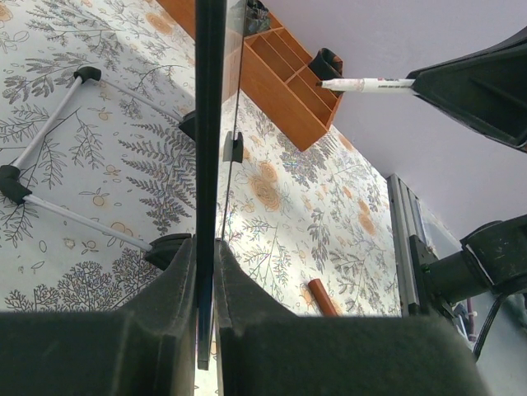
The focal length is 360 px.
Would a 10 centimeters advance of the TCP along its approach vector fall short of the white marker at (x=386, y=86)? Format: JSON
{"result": true}
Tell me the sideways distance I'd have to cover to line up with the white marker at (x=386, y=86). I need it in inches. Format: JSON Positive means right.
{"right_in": 5}
